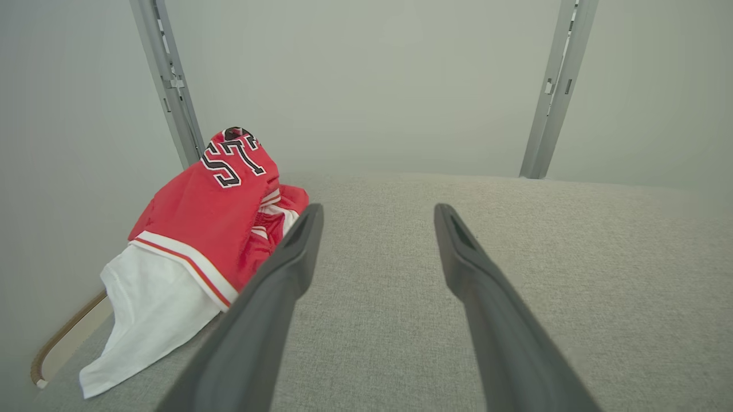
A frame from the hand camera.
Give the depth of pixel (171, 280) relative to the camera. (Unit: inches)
Roughly 9.3 inches
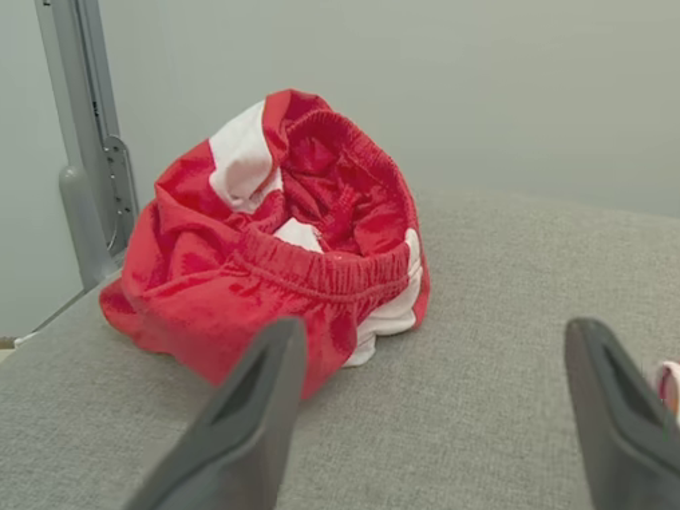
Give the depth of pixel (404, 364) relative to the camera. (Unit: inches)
Roughly 12.1 inches
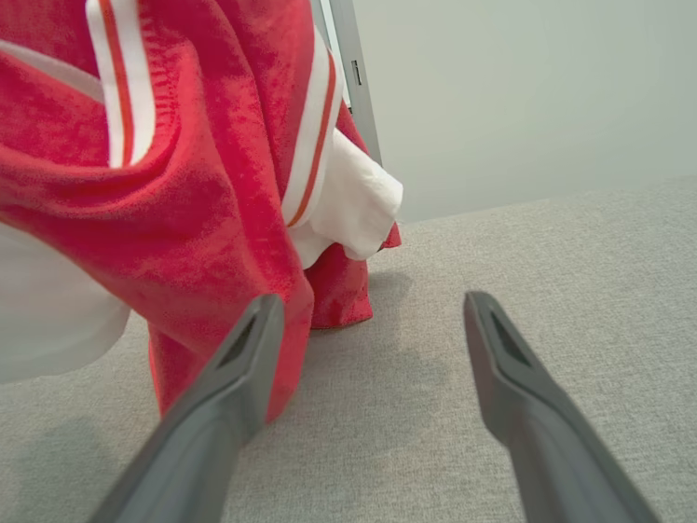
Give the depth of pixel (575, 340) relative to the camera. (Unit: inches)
Roughly 10.7 inches
